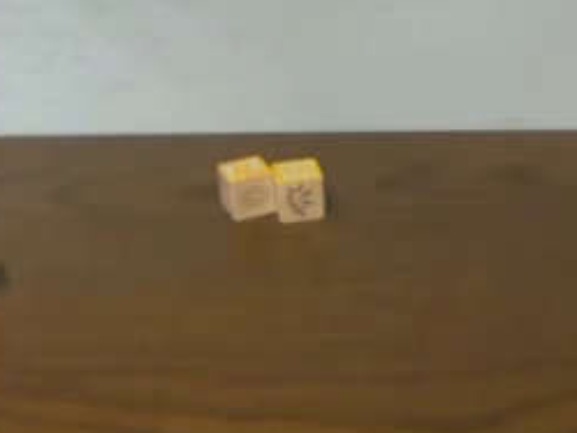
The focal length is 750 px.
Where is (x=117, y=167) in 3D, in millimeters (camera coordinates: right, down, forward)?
(-128, -37, 588)

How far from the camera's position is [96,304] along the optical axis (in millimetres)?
433

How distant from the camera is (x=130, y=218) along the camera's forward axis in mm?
517

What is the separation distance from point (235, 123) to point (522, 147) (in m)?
0.232

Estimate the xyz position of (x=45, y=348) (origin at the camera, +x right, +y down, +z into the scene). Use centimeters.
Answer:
(-12.5, 6.9, 40.4)

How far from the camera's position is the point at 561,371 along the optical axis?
35.0 cm

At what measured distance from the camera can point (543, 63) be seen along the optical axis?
0.567 meters

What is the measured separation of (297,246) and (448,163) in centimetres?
15.5

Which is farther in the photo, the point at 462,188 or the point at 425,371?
the point at 462,188

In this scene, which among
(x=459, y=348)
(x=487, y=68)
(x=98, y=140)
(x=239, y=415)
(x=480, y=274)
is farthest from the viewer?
(x=98, y=140)

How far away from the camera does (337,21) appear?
572 millimetres

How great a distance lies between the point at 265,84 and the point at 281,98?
0.017 metres

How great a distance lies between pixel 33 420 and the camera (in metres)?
0.358

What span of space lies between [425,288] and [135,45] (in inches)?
12.52

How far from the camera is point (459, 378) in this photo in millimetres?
354

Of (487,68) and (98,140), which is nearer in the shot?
(487,68)

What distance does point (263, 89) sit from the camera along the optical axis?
1.987ft

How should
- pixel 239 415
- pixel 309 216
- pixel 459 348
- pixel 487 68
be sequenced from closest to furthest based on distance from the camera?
pixel 239 415
pixel 459 348
pixel 309 216
pixel 487 68

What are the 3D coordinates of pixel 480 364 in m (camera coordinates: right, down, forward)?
(0.095, 0.073, 0.360)

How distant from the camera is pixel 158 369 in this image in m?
0.381

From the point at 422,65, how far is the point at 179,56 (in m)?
0.190

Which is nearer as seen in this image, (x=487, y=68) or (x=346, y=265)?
(x=346, y=265)

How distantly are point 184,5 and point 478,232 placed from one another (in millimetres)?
284
